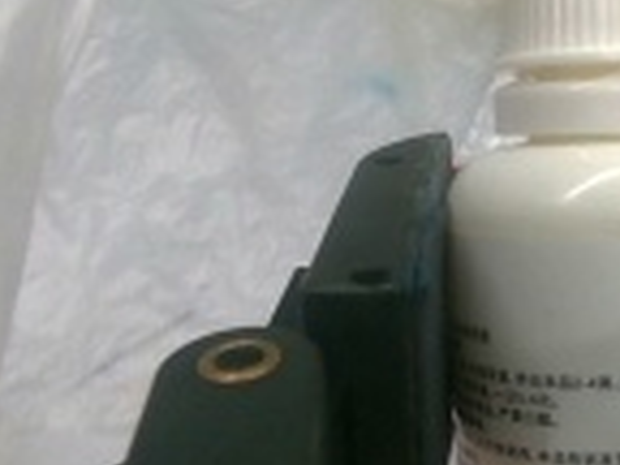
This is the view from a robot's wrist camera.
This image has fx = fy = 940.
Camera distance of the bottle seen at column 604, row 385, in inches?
Close to 2.8 inches.

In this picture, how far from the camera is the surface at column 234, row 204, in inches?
Maybe 8.3 inches.

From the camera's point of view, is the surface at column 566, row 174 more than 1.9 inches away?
Yes.

